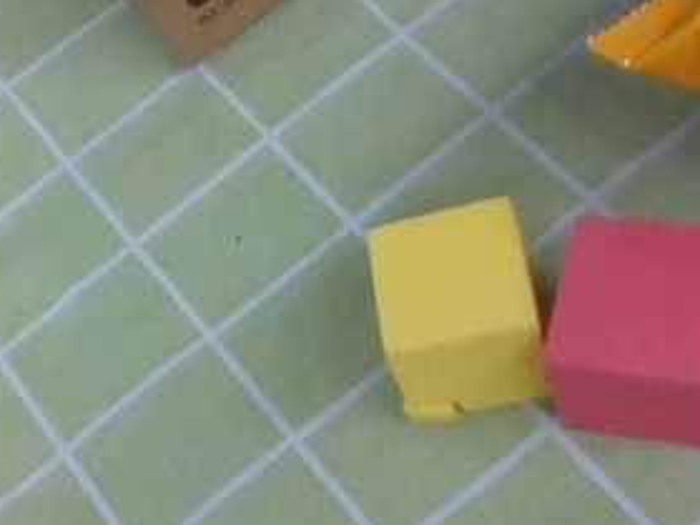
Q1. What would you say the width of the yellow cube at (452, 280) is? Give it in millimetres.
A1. around 35 millimetres

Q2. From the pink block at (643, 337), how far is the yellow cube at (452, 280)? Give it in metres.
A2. around 0.046 metres

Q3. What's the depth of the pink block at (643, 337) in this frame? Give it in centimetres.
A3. around 32.2 centimetres

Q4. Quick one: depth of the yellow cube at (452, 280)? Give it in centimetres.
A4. around 34.5 centimetres

